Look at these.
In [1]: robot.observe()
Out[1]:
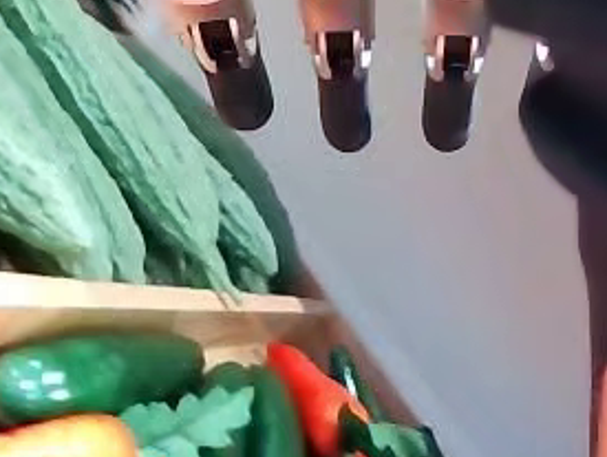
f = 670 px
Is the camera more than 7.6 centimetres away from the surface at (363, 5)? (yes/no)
yes
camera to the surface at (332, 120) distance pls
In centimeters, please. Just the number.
20.5
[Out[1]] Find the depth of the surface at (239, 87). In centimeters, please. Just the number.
18.3
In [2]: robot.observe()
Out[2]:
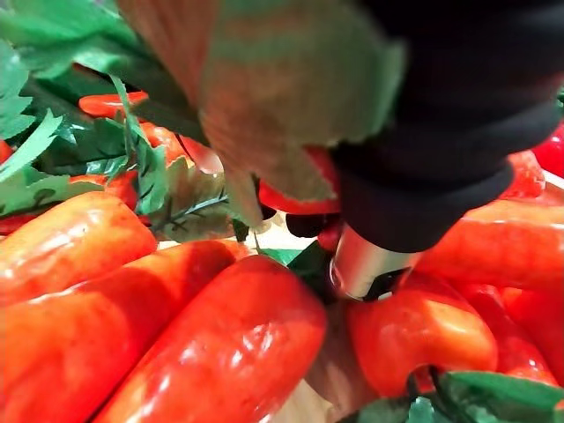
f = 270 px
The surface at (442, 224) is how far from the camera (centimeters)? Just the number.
6.1
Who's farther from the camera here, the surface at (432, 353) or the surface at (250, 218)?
surface at (250, 218)
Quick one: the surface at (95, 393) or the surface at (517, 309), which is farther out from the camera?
surface at (517, 309)
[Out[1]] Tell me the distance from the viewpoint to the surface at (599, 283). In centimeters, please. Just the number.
8.5
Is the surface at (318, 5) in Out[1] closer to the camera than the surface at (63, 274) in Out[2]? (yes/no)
no
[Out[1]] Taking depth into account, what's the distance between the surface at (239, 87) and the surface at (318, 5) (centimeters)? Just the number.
2.9
